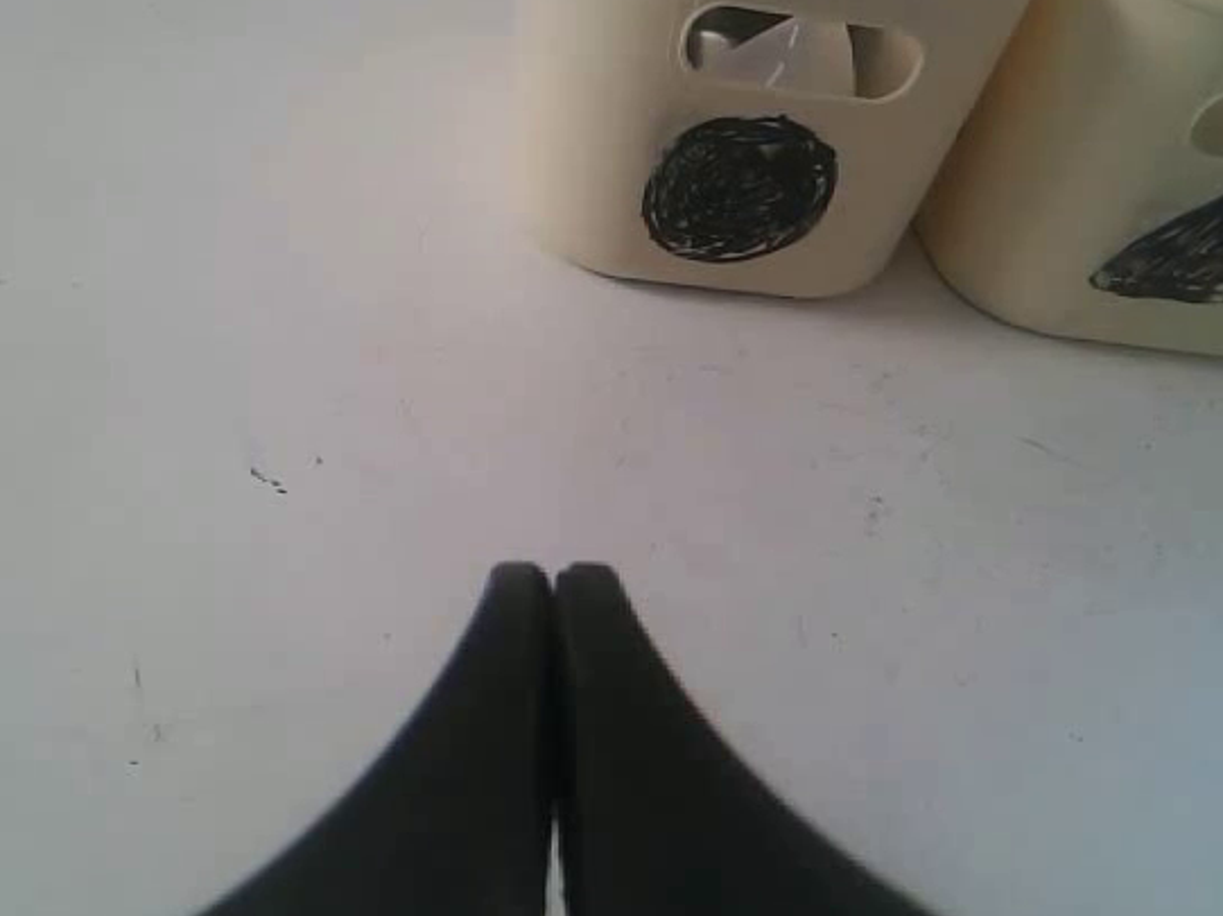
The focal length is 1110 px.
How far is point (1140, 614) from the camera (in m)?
0.332
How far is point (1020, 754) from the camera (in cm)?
28.3
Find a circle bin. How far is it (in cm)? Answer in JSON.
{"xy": [668, 173], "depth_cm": 38.1}
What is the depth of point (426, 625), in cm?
28.2
